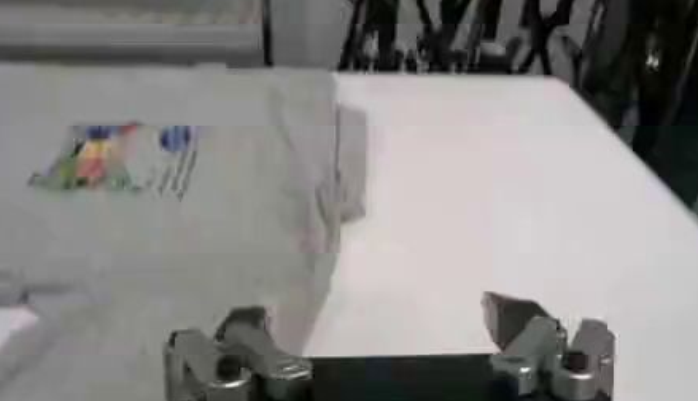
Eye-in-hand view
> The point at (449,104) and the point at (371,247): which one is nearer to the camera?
point at (371,247)
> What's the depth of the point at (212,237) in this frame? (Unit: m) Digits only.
0.383
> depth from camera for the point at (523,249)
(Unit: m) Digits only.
0.376
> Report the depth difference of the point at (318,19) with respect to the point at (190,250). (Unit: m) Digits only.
1.153
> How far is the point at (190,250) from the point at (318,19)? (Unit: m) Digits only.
1.281
